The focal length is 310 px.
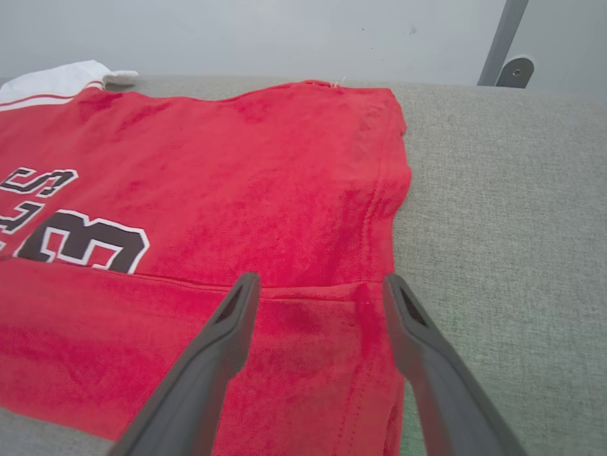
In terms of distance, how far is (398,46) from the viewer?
0.433 metres

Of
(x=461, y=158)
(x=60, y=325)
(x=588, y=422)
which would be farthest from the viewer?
(x=461, y=158)

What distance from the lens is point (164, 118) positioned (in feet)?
0.833

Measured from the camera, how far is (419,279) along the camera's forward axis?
158 millimetres

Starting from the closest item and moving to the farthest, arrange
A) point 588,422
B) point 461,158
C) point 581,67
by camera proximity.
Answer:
point 588,422 → point 461,158 → point 581,67

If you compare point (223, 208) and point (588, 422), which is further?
point (223, 208)

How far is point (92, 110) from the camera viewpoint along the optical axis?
268mm

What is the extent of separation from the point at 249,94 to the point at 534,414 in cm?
26.6

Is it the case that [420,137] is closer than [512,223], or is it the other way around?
[512,223]

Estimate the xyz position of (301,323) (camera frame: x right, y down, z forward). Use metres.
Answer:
(-0.001, 0.044, 0.142)

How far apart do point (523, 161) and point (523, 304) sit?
4.11 inches

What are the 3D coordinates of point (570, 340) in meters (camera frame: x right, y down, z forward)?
(0.125, 0.052, 0.134)

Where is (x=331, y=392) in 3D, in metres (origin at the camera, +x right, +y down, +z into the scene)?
(0.012, 0.070, 0.127)

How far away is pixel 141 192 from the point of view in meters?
0.207

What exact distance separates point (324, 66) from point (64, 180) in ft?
1.261

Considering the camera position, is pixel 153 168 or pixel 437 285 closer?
pixel 437 285

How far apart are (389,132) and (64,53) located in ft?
2.053

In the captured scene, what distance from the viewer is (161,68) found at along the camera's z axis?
0.539m

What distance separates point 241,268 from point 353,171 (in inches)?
3.29

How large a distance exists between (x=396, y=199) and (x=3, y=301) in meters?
0.220

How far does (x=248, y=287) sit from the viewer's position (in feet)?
0.321

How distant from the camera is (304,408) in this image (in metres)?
0.125

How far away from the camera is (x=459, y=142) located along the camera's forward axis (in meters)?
0.216
